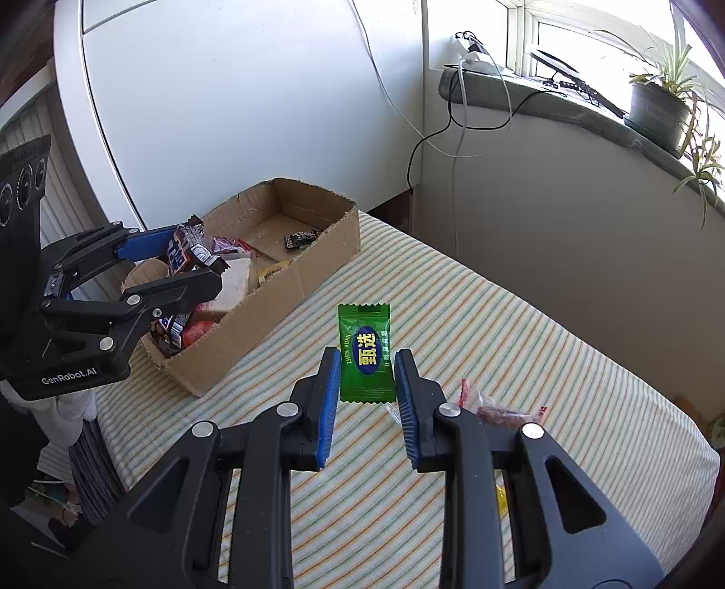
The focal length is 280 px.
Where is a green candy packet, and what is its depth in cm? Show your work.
Pixel: (366, 381)
Edge pixels: (365, 304), (368, 402)
Apparent size = sqrt((368 - 365)^2 + (402 - 304)^2) = 98 px
True size ≈ 4.5 cm
Depth = focal length * true size / apparent size = 280 * 4.5 / 98 = 12.9 cm
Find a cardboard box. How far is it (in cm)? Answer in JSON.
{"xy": [273, 209], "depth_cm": 39.1}
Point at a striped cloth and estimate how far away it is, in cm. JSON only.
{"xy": [366, 518], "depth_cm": 14.8}
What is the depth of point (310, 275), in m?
0.272
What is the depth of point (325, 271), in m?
0.293
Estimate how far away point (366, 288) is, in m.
0.295
